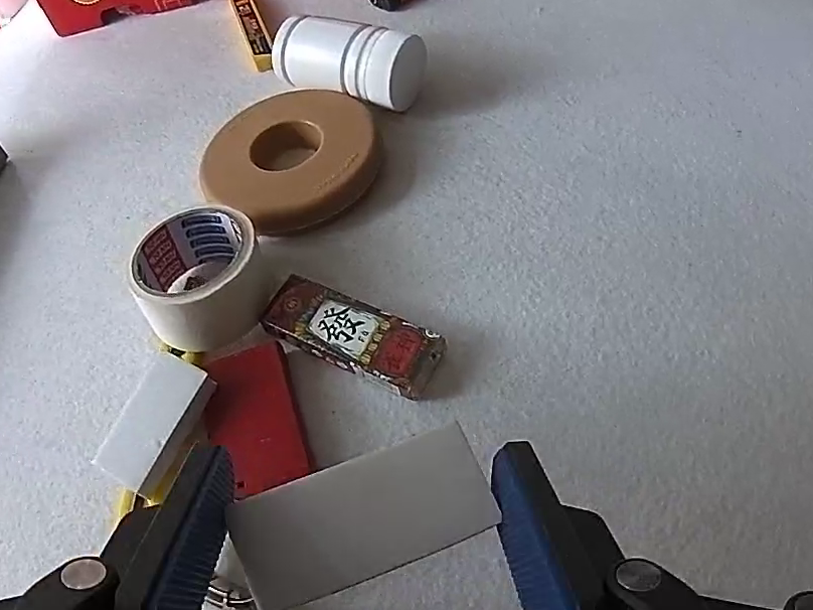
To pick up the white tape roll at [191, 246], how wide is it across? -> 0.047 metres
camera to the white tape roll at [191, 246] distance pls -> 0.248 metres
